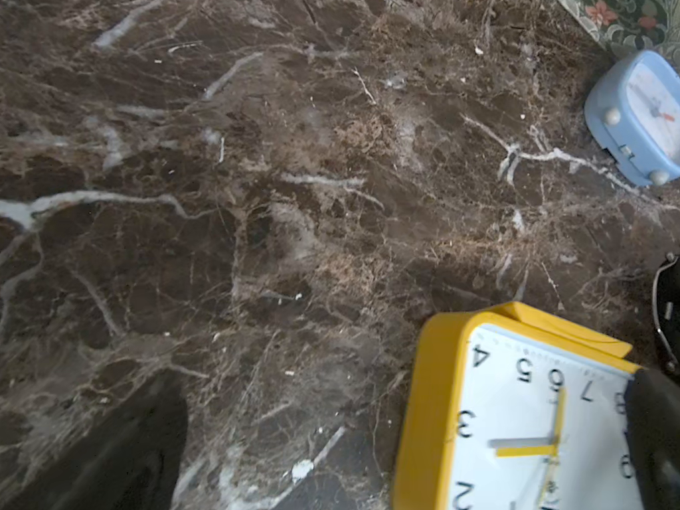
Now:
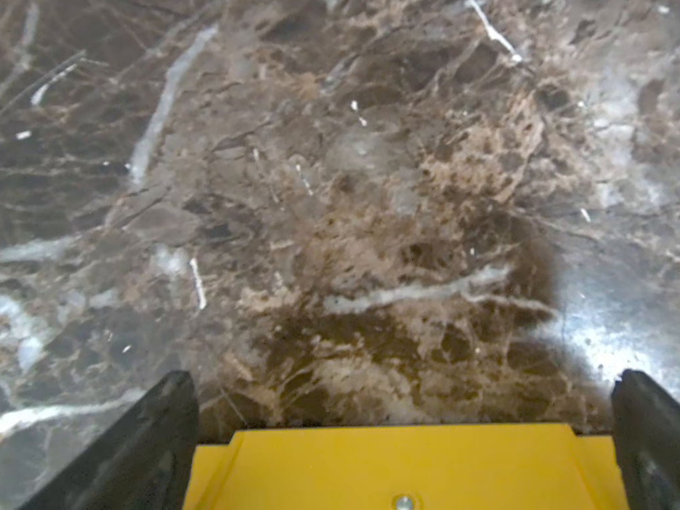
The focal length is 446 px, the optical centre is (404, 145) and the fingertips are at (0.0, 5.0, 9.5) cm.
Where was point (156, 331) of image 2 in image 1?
[191, 166]
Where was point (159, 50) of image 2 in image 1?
[235, 52]
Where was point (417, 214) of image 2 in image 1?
[329, 147]
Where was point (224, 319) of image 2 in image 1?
[229, 169]
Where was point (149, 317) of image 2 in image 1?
[190, 159]
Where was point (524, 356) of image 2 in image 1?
[366, 221]
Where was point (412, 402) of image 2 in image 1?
[313, 233]
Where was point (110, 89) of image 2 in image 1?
[208, 58]
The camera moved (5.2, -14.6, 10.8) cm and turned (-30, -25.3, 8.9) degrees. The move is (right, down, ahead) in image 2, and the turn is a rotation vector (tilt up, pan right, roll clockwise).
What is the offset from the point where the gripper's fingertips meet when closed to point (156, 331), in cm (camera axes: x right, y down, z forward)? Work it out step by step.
Match in image 1: (191, 166)
Lens distortion: small
Corrected for the turn = (191, 166) rotated by (30, 25.3, -8.9) degrees = (383, -58)
Shift in y = -58 - 331 = -389 px
Pixels from centre = -58 - 145 = -203 px
Depth = (focal length × move down - pixels from centre × move ahead) / shift = (446 × (-14.6) - (-203) × 10.8) / (-389) = (-6511.6 - (-2192.4)) / (-389) = -4319.2 / (-389) = 11.1 cm
Right of the camera ≈ -6.2 cm
Down from the camera ≈ 4.3 cm
From the fingertips = (right, down, depth) - fingertips = (-6.2, 4.3, 11.1) - (0.0, 5.0, 9.5) = (-6.2, -0.7, 1.6) cm
Between the fingers? no
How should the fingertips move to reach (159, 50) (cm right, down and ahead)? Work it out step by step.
Match in image 1: (235, 52)
Lens distortion: small
Corrected for the turn = (235, 52) rotated by (30, 25.3, -8.9) degrees = (391, -212)
Shift in y = -212 - 50 = -262 px
Pixels from centre = -212 - 145 = -357 px
Depth = (focal length × move down - pixels from centre × move ahead) / shift = (446 × (-14.6) - (-357) × 10.8) / (-262) = (-6511.6 - (-3855.6)) / (-262) = -2656 / (-262) = 10.1 cm
Right of the camera ≈ -5.6 cm
Down from the camera ≈ -2.0 cm
From the fingertips = (right, down, depth) - fingertips = (-5.6, -2.0, 10.1) - (0.0, 5.0, 9.5) = (-5.6, -7.0, 0.6) cm
Between the fingers? no
